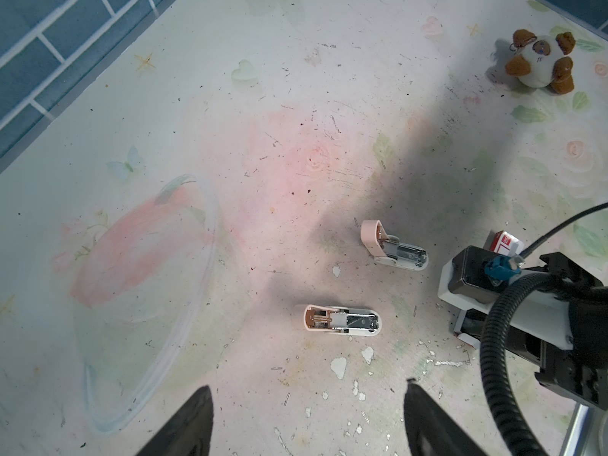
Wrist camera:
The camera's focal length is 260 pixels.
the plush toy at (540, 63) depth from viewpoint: 14 inches.
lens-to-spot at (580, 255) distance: 13 inches.
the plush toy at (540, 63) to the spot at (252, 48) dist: 16 inches.
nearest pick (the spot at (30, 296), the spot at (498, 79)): The spot at (30, 296).
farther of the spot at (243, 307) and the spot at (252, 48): The spot at (252, 48).
